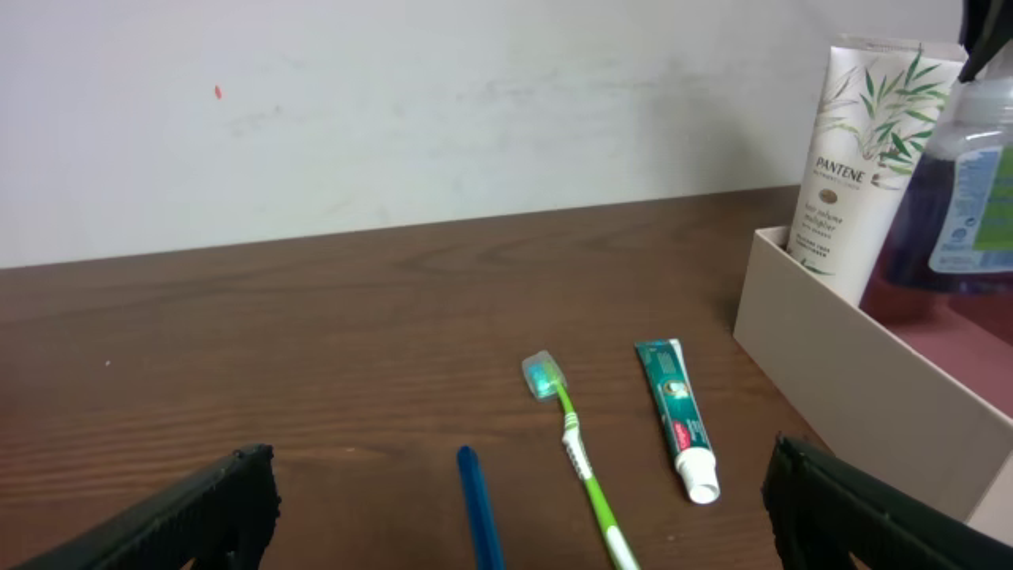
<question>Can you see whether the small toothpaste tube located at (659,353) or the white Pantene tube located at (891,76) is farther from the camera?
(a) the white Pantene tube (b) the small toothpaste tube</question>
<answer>b</answer>
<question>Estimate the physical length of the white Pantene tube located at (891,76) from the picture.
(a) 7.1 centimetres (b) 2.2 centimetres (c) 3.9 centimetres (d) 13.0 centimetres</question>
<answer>d</answer>
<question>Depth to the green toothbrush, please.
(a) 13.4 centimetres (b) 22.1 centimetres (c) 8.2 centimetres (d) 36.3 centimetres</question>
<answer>d</answer>
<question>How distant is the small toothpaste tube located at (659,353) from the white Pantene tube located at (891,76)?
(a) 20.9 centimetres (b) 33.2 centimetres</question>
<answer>a</answer>
